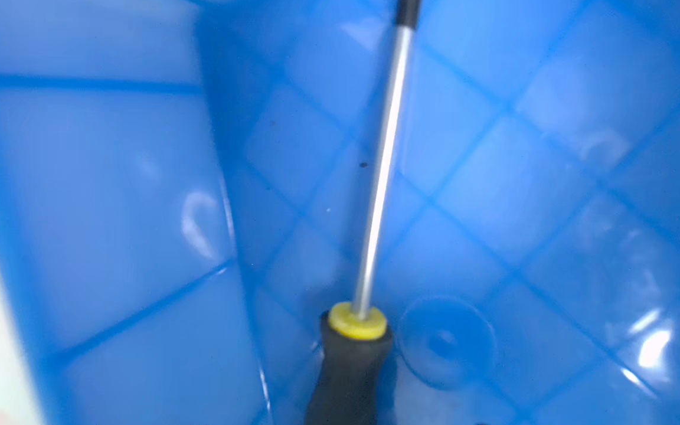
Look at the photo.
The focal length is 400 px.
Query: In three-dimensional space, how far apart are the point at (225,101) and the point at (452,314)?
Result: The vector from the point at (225,101) to the point at (452,314) has a length of 7.9 centimeters.
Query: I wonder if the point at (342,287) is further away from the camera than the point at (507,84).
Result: yep
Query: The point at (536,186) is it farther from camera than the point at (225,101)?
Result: nope
